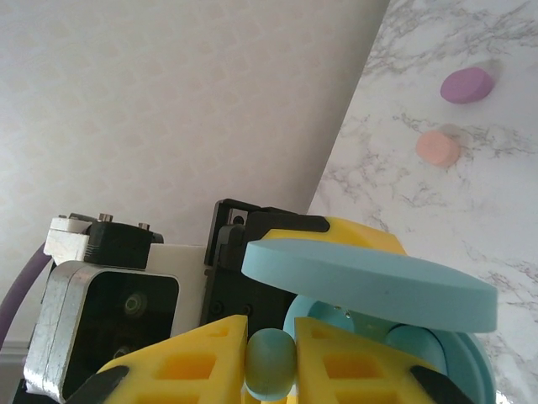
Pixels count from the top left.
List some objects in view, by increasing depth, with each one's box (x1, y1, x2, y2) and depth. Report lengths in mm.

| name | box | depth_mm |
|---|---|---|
| light blue round container | [242, 239, 497, 404] | 55 |
| light blue round lid | [242, 239, 497, 332] | 56 |
| pink round object | [440, 67, 494, 104] | 419 |
| pink round object | [416, 130, 460, 167] | 441 |

